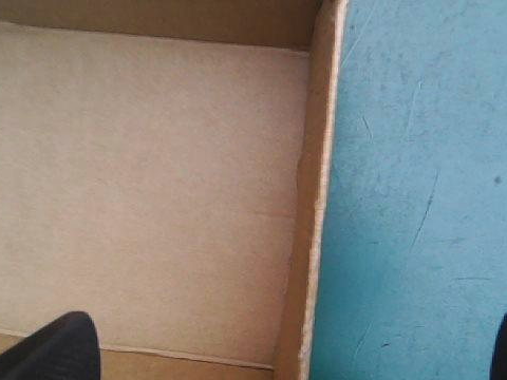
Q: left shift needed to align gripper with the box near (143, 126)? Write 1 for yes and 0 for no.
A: 1
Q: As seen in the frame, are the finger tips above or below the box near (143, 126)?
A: below
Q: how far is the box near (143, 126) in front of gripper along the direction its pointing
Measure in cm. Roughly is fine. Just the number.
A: 19
